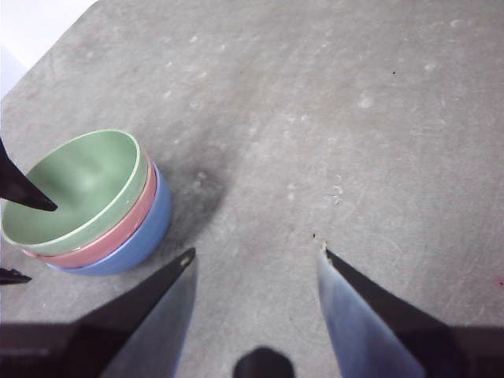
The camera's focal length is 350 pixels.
Operator: Is the fingertip distance to the blue bowl located at 134,251 shorter than 10 centimeters? Reply YES or NO.
Robot: NO
Operator: Is it a move to the right to line the TCP up with the round muted pinkish-red bowl located at 111,240? Reply YES or NO.
Robot: NO
Operator: How far forward is the round muted pinkish-red bowl located at 111,240, measured from the fingertips along where the gripper points?
Robot: 16.5 centimeters
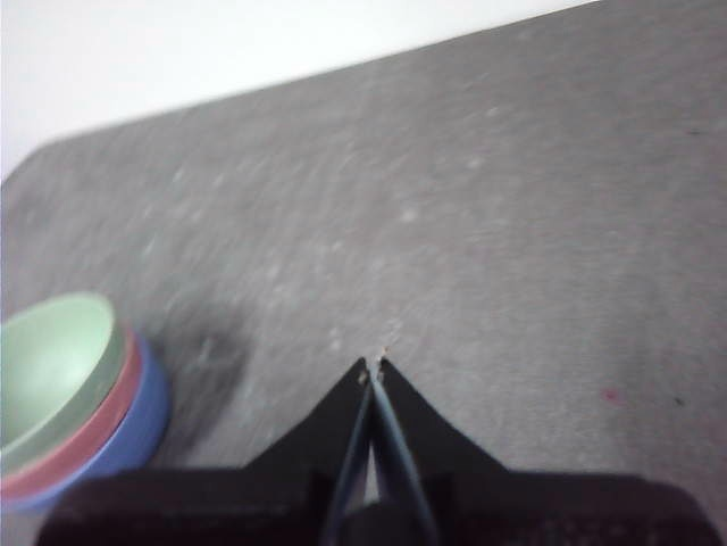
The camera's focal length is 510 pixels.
Operator: Is the fingertip distance to the green bowl located at 61,347 shorter than 60 centimeters? Reply YES or NO.
Robot: YES
Operator: Is it a move to the right to line the TCP up with the blue bowl located at 132,444? Reply YES or NO.
Robot: NO
Operator: How far forward is the blue bowl located at 132,444, measured from the fingertips along where the gripper points?
Robot: 17.0 centimeters
